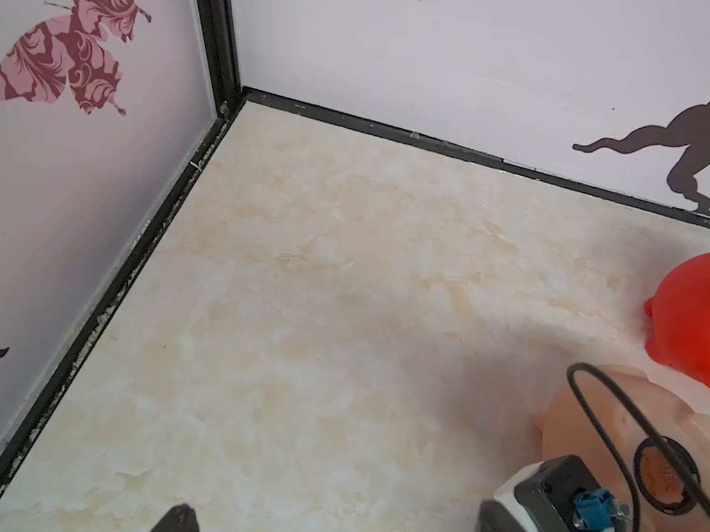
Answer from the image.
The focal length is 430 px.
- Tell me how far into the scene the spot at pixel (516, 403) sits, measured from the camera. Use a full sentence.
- The distance between the lens and the spot at pixel (516, 403) is 39 cm.
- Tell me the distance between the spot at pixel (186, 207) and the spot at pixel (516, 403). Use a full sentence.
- The distance separating the spot at pixel (186, 207) and the spot at pixel (516, 403) is roughly 38 cm.
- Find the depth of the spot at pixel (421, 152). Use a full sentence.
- The camera is separated from the spot at pixel (421, 152) by 56 cm.
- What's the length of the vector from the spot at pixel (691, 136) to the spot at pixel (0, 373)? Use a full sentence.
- Taking depth into account, the spot at pixel (691, 136) and the spot at pixel (0, 373) are 74 cm apart.
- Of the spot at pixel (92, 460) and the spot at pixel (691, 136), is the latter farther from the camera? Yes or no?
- Yes
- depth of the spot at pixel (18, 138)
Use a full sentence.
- From the lens, the spot at pixel (18, 138) is about 32 cm away.
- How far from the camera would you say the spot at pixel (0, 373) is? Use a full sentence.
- From the lens, the spot at pixel (0, 373) is about 35 cm away.
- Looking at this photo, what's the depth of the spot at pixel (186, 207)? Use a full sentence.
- The spot at pixel (186, 207) lies at roughly 46 cm from the camera.
